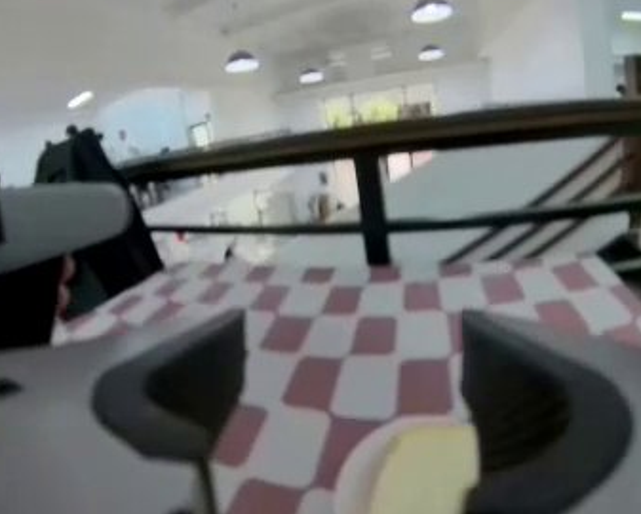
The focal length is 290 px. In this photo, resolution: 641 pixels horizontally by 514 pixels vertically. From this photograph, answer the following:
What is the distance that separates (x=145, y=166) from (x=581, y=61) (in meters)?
3.368

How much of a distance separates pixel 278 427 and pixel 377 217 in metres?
0.439

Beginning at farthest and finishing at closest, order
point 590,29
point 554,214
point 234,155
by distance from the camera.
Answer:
point 590,29 > point 234,155 > point 554,214

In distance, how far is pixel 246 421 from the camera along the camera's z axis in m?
0.329

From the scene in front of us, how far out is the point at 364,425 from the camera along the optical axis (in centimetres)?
30.1

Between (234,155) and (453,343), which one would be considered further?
(234,155)

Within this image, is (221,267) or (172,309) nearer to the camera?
(172,309)

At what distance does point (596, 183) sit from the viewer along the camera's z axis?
4.477ft

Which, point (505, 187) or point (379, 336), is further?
point (505, 187)

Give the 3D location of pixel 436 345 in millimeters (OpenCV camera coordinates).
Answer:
(151, 123, 374)

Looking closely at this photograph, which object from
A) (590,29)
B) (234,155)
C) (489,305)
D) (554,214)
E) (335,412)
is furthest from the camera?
(590,29)

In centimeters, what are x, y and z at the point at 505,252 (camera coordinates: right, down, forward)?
(126.4, 2.2, 178.1)

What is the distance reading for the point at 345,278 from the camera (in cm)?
56.7

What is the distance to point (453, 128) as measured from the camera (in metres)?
0.455

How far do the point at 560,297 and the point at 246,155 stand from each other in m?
0.682

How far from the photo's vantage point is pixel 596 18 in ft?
4.128

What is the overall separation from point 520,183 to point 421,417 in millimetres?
1869

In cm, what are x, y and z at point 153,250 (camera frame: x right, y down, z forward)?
(-50.3, -0.1, 82.3)

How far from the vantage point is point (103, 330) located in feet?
1.673

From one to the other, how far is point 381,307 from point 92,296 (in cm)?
72.9

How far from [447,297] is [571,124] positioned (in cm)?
39.5

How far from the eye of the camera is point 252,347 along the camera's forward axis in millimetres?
442

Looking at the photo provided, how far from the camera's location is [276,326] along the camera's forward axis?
0.478 meters
